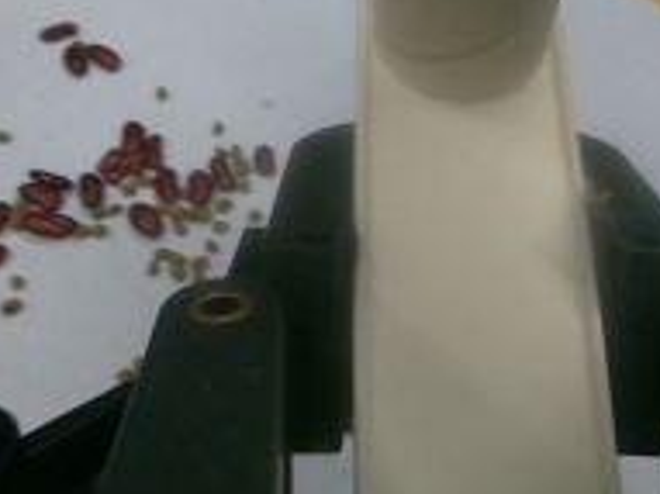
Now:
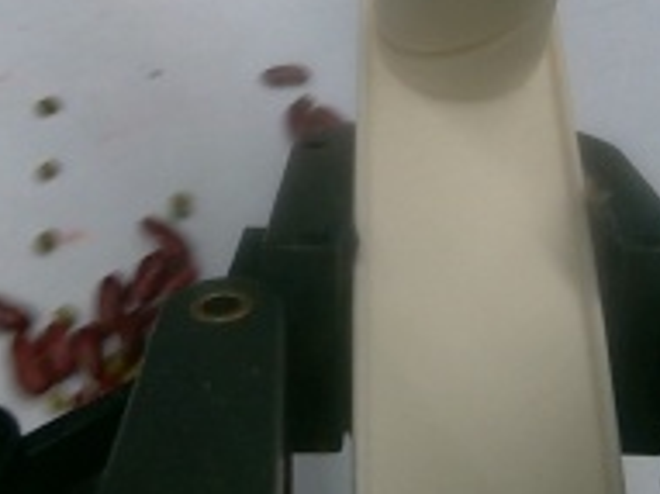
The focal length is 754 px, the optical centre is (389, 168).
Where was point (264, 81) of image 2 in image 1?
[41, 40]
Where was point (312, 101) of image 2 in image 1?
[84, 44]
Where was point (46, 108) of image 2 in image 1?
out of view
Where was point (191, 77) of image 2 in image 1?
out of view
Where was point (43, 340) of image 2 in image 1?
out of view
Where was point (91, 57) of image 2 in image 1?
out of view
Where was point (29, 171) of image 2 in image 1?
out of view
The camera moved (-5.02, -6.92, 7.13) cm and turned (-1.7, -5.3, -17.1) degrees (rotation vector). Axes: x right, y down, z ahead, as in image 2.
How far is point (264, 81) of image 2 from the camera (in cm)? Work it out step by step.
In image 1: (41, 40)
Lens distortion: small
With the camera's turn undone = (41, 40) rotated by (1.7, 5.3, 17.1) degrees = (173, -62)
Shift in y = -62 - 81 = -143 px
Pixels from centre = -62 - 168 = -230 px
Depth = (focal length · move down - pixels from centre · move ahead) / shift = (754 · (-6.92) - (-230) · 7.13) / (-143) = (-5217.68 - (-1639.9)) / (-143) = -3577.78 / (-143) = 25.0 cm
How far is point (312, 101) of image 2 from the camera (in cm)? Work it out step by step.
In image 1: (84, 44)
Lens distortion: small
With the camera's turn undone = (84, 44) rotated by (1.7, 5.3, 17.1) degrees = (211, -47)
Shift in y = -47 - 101 = -148 px
Pixels from centre = -47 - 168 = -215 px
Depth = (focal length · move down - pixels from centre · move ahead) / shift = (754 · (-6.92) - (-215) · 7.13) / (-148) = (-5217.68 - (-1532.95)) / (-148) = -3684.73 / (-148) = 24.9 cm
